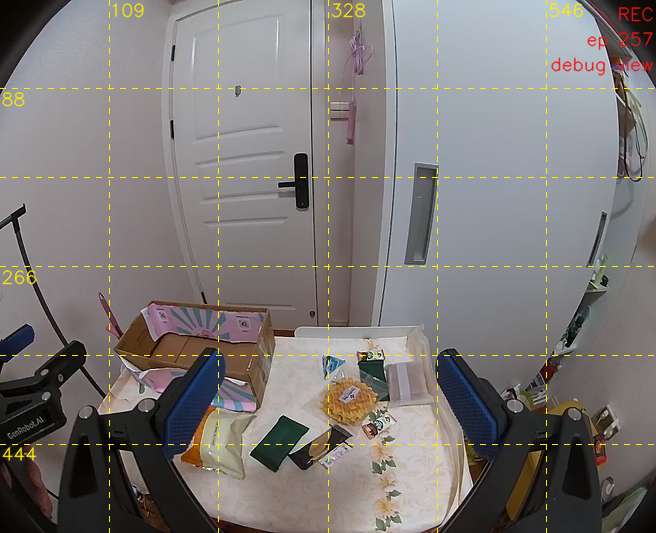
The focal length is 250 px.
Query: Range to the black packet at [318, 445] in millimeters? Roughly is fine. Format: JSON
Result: {"answer_mm": 325}
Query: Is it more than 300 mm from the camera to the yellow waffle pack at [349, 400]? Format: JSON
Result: {"answer": true}
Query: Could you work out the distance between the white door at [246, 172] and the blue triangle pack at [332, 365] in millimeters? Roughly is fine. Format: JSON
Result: {"answer_mm": 1041}
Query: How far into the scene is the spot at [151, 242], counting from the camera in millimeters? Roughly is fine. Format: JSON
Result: {"answer_mm": 1047}
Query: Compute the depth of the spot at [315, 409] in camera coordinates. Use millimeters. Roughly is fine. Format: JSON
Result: {"answer_mm": 396}
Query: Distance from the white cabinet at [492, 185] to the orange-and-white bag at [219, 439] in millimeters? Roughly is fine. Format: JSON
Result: {"answer_mm": 645}
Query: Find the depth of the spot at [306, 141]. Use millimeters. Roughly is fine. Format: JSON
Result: {"answer_mm": 1043}
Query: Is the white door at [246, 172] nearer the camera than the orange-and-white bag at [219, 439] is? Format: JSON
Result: {"answer": false}
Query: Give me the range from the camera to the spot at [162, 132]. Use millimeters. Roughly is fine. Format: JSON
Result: {"answer_mm": 959}
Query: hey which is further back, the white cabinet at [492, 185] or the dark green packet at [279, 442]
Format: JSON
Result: {"answer": "white cabinet"}
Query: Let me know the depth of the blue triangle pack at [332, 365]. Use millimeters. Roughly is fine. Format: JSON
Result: {"answer_mm": 475}
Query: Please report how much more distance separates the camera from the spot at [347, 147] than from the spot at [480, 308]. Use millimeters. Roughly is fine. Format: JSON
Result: {"answer_mm": 506}
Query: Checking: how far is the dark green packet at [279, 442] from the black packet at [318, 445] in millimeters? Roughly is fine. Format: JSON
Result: {"answer_mm": 63}
